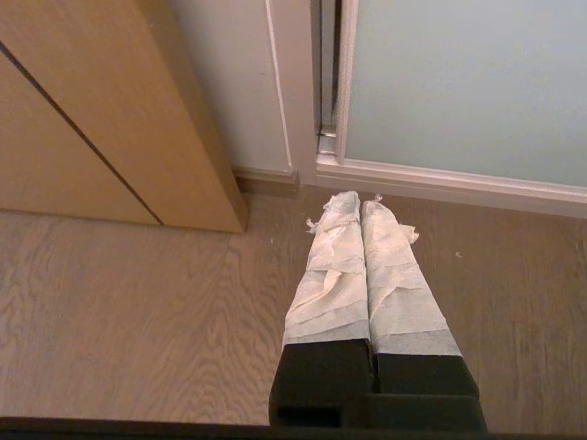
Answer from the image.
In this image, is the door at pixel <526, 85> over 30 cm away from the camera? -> yes
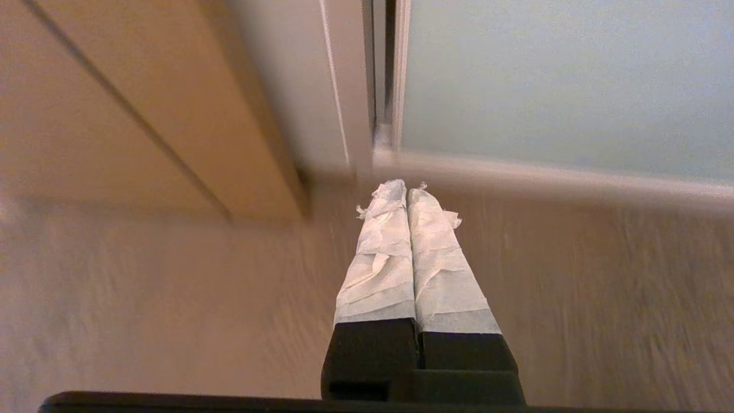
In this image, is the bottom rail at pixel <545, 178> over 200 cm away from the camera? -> no
